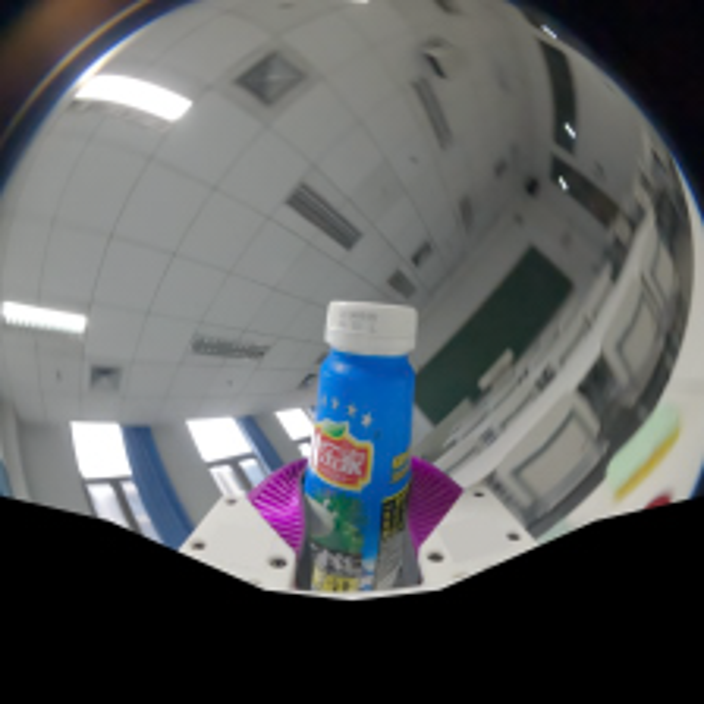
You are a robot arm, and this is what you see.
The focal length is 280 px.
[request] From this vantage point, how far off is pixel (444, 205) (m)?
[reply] Approximately 3.975 metres.
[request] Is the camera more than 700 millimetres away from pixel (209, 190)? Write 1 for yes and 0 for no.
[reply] 1
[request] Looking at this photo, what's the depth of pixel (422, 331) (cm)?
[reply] The depth is 660.8 centimetres.
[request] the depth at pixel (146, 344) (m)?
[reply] It's 2.192 metres away.
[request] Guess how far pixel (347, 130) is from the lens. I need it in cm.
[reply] 197.2 centimetres, roughly.
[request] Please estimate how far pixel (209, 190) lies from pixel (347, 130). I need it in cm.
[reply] 139.4 centimetres or so.
